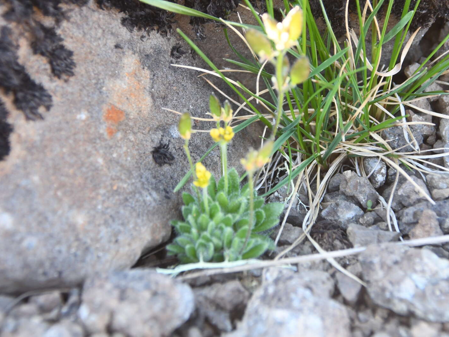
What's the distance from my viewpoint to the mossy black growth at [13, 76], in centimeters? Answer: 13.3 cm
Which lies at a shorter distance from the camera: the small green plant at [225, 198] or the small yellow blossom at [284, 28]? Answer: The small yellow blossom
need distance the gray rock at [412, 283] to the small green plant at [225, 198]
(in centimeters) Answer: 5.8 cm
how far apart the small yellow blossom at [284, 28] and the mossy black growth at [13, 76]
(in centimeters) Answer: 7.9 cm
Are the camera and the gray rock at [412, 283] separated by more than 20 cm? Write 1 for yes and 0 for no. Answer: 0
I'm trying to tell which is farther from the camera, the point at [115, 50] or the point at [107, 262]. Answer: The point at [115, 50]
